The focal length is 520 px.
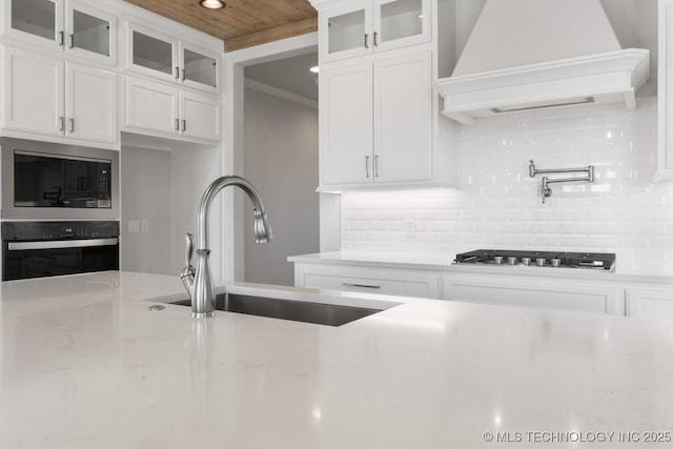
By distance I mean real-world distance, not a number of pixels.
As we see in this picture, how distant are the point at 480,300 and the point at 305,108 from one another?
460 cm

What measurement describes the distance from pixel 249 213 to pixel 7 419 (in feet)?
17.2

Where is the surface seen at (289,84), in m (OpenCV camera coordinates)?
(-0.54, -1.61, 5.97)

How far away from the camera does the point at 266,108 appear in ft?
19.8

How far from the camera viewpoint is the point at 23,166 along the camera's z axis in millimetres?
3098

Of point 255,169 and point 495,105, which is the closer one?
point 495,105

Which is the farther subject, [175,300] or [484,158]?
[484,158]

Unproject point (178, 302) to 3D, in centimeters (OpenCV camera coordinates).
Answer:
(-52, 26, 171)

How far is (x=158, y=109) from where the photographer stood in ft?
12.9

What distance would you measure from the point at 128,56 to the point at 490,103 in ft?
8.31

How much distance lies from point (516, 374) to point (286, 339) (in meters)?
0.46

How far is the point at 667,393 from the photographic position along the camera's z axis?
0.74 m

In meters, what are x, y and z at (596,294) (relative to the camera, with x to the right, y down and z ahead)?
(1.21, 0.33, 2.41)

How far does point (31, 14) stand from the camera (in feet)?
10.3

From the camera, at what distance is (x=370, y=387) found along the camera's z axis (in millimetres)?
779

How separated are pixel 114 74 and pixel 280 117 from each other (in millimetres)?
2808

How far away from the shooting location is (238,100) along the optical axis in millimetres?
4574

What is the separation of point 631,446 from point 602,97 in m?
2.52

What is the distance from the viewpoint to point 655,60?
2.79 meters

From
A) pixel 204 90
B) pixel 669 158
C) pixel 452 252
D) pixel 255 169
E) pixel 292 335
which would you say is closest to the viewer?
pixel 292 335

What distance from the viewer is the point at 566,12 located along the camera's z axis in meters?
2.73

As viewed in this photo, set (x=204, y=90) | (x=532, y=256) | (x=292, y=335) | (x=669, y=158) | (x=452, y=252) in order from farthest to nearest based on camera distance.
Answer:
(x=204, y=90) > (x=452, y=252) > (x=532, y=256) > (x=669, y=158) > (x=292, y=335)

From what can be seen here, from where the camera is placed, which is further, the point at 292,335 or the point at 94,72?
the point at 94,72
